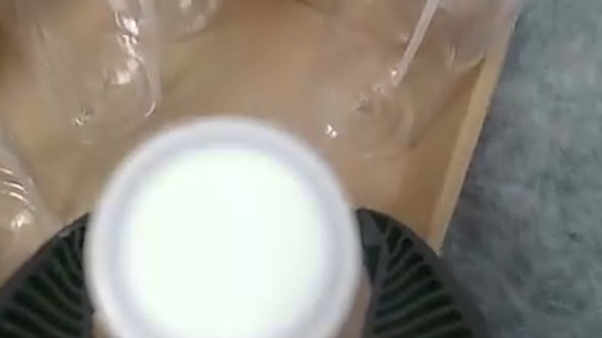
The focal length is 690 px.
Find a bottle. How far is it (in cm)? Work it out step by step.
Pixel: (229, 286)
Opposite edges: (101, 323), (359, 237)
Apparent size = √((359 - 101)² + (323 - 237)²) = 272 px
Physical size ≈ 4.2 cm
Distance from the camera = focal length × physical size / apparent size = 690 × 4.2 / 272 = 10.7 cm
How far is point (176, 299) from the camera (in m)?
0.102
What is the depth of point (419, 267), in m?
0.108
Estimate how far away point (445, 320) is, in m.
0.096
